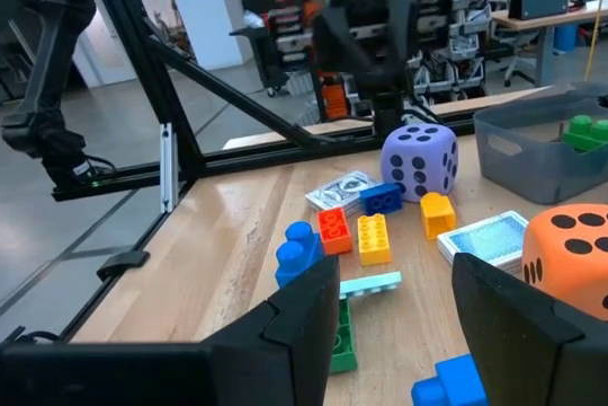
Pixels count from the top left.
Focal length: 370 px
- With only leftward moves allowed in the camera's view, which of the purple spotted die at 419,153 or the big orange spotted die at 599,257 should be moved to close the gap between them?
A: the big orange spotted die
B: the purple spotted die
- A
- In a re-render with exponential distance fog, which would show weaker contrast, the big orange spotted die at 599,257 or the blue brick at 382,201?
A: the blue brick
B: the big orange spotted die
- A
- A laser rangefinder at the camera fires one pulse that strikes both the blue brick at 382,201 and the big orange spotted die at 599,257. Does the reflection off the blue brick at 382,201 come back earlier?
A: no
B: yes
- A
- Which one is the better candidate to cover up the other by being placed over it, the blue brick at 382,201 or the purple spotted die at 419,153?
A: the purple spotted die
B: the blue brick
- A
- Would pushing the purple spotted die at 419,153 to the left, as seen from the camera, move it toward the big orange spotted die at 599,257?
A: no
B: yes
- A
